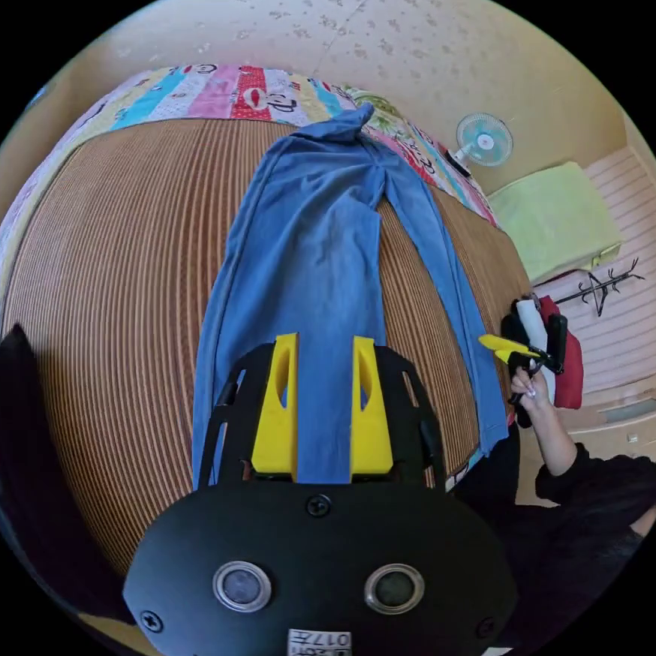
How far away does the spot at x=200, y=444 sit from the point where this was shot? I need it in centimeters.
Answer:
15.4 centimetres.
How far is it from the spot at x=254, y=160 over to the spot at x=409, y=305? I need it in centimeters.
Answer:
36.1 centimetres.
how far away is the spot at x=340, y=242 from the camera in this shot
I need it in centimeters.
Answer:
29.0 centimetres.
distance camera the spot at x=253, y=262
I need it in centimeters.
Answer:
22.9 centimetres.
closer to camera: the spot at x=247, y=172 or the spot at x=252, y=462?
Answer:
The spot at x=252, y=462.
